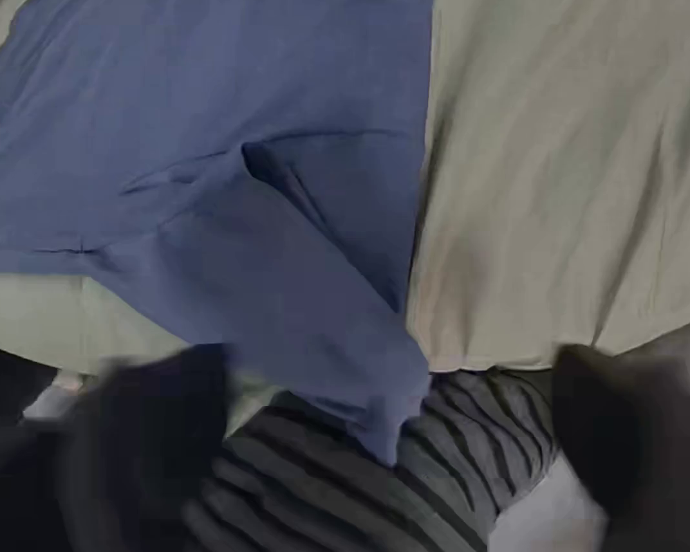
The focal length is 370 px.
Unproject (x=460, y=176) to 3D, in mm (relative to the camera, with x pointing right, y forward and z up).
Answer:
(58, 173, 49)

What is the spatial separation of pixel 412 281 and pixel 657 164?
157mm

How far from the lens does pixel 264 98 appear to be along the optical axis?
0.20 m

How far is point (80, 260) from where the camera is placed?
215 mm

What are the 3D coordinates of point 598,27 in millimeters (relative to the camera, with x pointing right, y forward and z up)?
(163, 156, 151)

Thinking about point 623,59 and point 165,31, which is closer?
point 623,59

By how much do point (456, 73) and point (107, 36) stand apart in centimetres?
25.7

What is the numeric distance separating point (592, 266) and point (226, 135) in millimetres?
219

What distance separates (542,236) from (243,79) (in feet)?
0.64

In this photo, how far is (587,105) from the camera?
15.8cm

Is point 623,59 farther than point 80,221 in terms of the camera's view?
No

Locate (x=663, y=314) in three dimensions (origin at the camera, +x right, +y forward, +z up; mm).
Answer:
(179, 157, -34)

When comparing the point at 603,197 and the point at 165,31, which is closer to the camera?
the point at 603,197

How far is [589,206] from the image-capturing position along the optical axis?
0.520 feet

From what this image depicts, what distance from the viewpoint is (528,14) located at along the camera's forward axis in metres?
0.17

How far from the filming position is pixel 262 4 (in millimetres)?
188

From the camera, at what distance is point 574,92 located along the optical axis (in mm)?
160

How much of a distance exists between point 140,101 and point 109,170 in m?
0.05

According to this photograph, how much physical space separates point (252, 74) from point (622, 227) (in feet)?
0.76

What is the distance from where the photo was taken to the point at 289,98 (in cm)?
19.6

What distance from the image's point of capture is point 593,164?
0.16m
